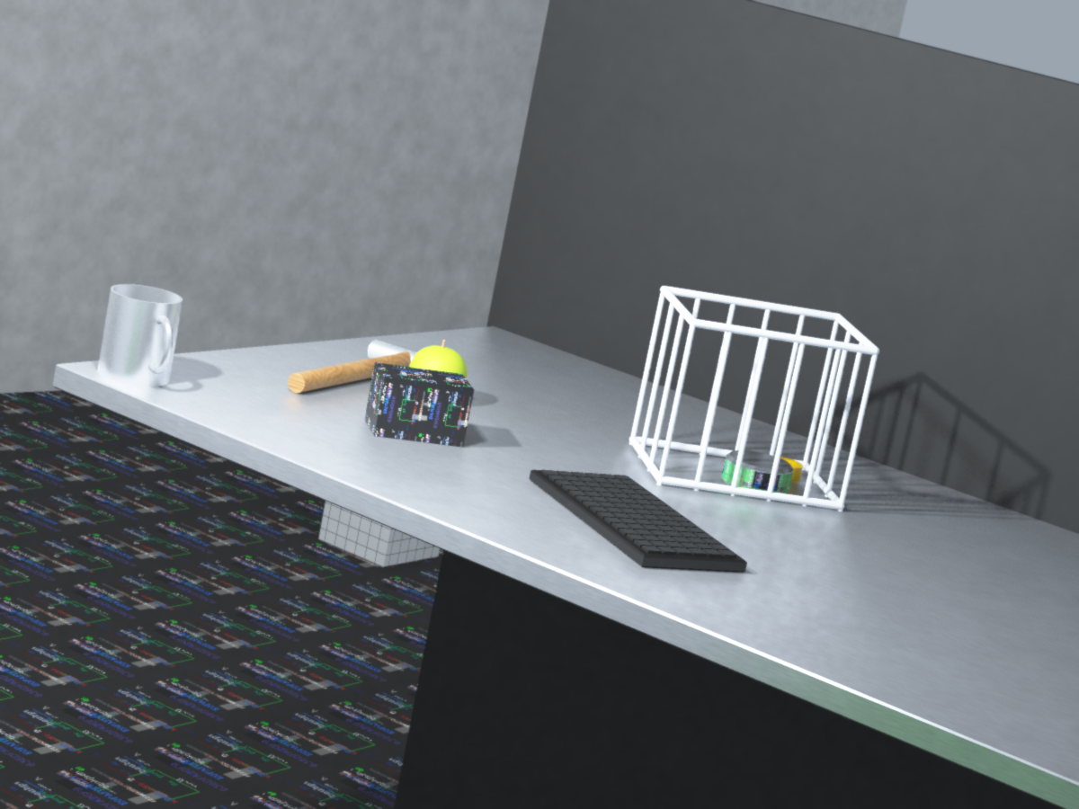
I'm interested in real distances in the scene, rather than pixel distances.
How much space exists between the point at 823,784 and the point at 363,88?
3.41m

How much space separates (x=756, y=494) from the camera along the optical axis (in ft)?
11.19

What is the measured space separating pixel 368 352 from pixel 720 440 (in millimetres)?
481

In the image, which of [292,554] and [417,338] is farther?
[292,554]

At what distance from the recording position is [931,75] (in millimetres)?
3632

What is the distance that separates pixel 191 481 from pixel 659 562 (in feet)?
9.99

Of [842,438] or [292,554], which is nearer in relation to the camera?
[842,438]

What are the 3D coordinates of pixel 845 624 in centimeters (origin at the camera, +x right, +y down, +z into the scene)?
(32.4, 23.3, 297.8)

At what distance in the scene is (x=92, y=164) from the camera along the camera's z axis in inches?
249.49

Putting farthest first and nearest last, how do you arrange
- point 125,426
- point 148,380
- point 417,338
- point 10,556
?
point 125,426 > point 10,556 > point 417,338 > point 148,380

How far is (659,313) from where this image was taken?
11.541 ft

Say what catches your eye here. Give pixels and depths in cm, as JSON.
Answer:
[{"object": "can", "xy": [757, 471], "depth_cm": 342.5}, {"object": "keyboard", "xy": [637, 521], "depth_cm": 315.0}]

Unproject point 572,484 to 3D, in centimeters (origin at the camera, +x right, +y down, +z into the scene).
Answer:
(3.8, 9.2, 325.7)

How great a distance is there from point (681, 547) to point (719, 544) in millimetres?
65

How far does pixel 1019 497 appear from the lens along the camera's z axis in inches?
141.83

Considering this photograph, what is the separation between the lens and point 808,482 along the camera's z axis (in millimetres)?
3419

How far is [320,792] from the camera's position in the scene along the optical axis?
4430mm

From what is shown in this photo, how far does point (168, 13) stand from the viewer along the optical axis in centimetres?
636.3
